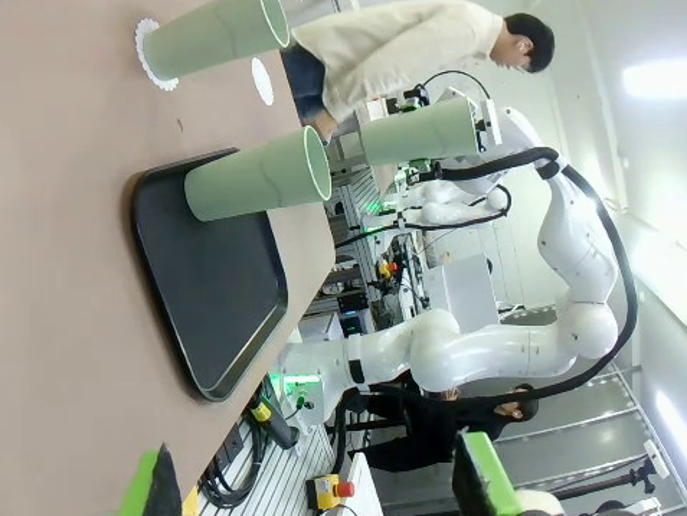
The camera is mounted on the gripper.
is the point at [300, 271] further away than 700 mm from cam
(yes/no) yes
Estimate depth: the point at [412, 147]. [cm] Around 75.0 cm.
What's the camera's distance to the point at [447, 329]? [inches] Maybe 41.0 in.
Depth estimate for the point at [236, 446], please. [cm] Around 84.5 cm.
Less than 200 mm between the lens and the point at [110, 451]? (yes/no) no
